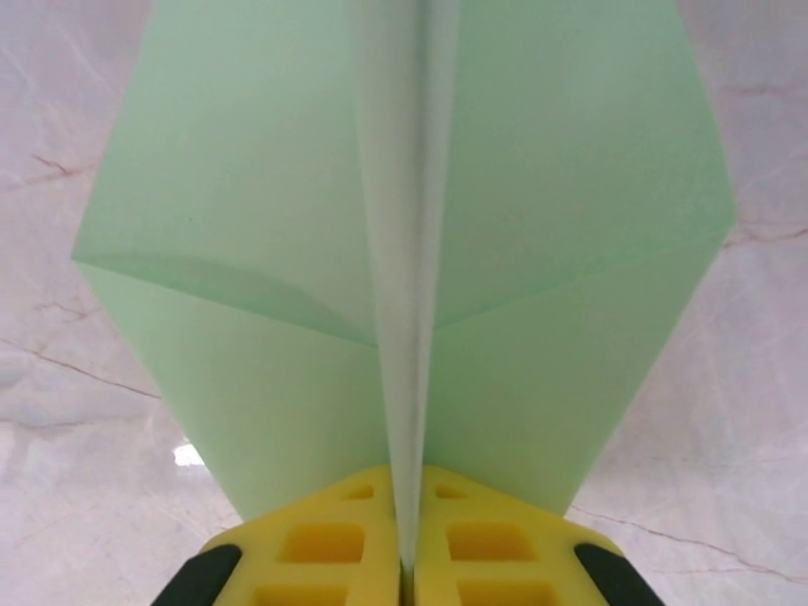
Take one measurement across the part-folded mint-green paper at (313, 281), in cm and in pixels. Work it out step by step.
Physical size ≈ 11.9 cm
Opposite edges: (89, 281), (698, 281)
Apparent size = 698 - 89 = 609 px
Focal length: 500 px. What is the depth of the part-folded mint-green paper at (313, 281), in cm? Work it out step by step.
Depth = focal length × physical size / apparent size = 500 × 11.9 / 609 = 9.8 cm
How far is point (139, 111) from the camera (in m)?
0.090
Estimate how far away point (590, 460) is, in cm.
10.0
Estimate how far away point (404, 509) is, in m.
0.071
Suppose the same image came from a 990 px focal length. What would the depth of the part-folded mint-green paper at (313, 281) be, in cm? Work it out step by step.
Depth = focal length × physical size / apparent size = 990 × 11.9 / 609 = 19.3 cm
